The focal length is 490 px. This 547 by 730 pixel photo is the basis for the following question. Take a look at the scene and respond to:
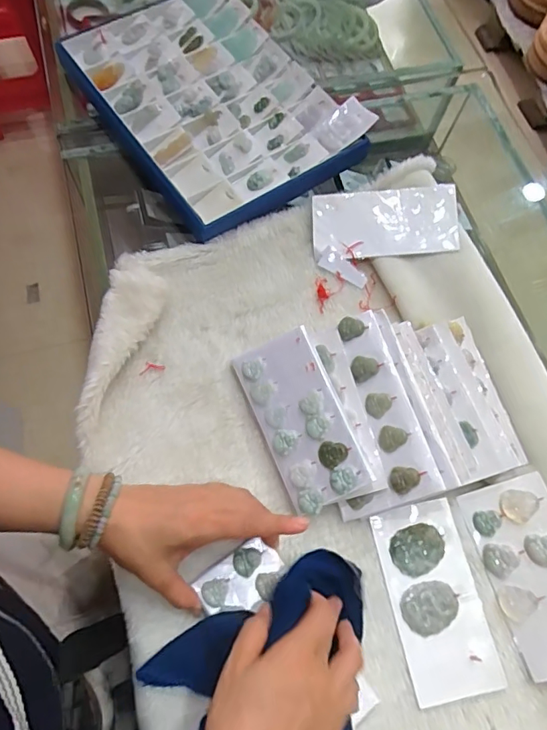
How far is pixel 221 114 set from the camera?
1.866 ft

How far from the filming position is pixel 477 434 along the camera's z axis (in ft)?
1.502

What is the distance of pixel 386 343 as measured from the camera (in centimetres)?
47.0

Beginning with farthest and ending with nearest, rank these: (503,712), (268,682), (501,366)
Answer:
(501,366)
(503,712)
(268,682)

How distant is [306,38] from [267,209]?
0.445 m

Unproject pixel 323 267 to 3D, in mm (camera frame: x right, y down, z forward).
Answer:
(54, -107, 535)

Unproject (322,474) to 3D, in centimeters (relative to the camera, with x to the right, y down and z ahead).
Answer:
(4.3, 9.6, 43.4)

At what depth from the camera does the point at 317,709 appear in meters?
0.326

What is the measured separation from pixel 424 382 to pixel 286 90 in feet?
1.299

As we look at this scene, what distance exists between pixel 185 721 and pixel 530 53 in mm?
2118

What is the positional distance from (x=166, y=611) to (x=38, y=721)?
14.5 centimetres

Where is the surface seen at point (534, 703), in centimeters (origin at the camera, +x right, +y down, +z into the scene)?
(21.1, 27.3, 40.6)

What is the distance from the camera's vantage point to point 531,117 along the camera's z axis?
71.84 inches

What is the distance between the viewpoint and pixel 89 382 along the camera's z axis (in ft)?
1.464

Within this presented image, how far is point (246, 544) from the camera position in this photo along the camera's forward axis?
428 millimetres

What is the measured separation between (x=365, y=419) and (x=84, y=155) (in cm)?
44.5

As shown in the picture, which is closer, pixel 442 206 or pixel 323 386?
pixel 323 386

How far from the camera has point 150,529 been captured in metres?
0.372

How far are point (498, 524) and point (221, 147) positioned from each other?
0.488m

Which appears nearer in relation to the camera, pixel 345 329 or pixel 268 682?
pixel 268 682

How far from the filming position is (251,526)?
0.380m

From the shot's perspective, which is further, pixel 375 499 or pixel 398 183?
pixel 398 183

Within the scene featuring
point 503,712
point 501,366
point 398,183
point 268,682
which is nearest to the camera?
point 268,682
